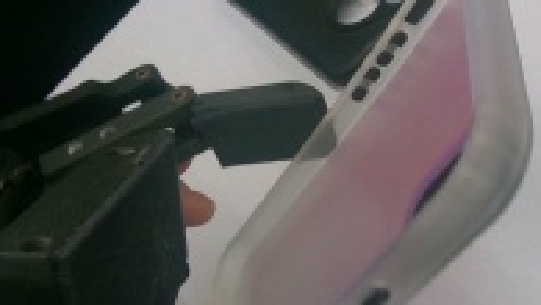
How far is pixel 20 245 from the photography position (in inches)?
2.79

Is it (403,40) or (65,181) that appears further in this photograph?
(403,40)

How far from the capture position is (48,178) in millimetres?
182

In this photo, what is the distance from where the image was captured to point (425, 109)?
121mm

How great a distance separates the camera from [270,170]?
326 mm

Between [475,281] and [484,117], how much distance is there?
0.541ft

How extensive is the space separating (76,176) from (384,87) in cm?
8.5

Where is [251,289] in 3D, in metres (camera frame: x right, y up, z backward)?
(-0.006, -0.046, -0.204)

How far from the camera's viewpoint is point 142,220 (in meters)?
0.086

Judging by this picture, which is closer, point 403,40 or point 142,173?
point 142,173

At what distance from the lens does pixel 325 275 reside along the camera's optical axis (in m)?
0.140

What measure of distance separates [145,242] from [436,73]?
0.225 ft

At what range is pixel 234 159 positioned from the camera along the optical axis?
0.617ft

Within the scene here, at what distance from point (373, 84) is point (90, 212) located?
0.097m

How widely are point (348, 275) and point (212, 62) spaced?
301 mm

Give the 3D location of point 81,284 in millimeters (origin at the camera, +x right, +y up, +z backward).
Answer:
(-21, -15, -71)

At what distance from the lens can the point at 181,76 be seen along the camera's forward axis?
42.2 centimetres

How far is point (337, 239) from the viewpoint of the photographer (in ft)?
0.471

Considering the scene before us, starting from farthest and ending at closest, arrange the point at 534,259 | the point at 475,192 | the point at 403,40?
1. the point at 534,259
2. the point at 403,40
3. the point at 475,192

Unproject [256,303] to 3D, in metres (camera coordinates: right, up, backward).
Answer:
(-0.004, -0.048, -0.191)

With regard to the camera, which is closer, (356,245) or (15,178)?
(356,245)

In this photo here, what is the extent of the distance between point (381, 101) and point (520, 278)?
114mm

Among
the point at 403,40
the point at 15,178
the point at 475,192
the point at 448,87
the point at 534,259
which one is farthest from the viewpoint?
the point at 534,259
